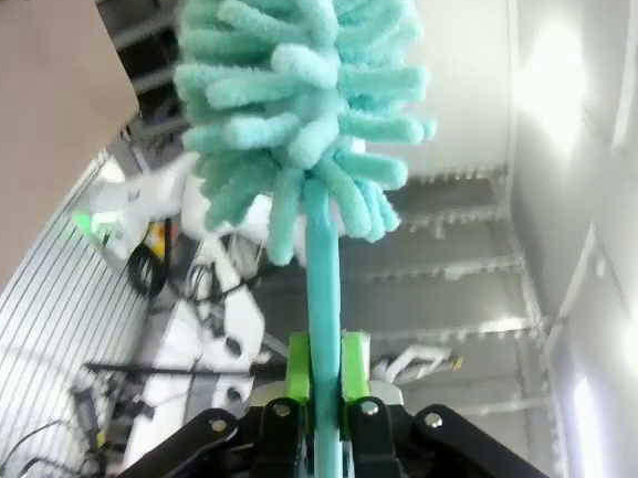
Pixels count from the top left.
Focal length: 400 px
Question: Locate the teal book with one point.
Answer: I don't see a teal book.

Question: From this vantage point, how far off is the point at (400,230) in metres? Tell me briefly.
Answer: Close to 3.54 m.

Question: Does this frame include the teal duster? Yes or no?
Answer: Yes

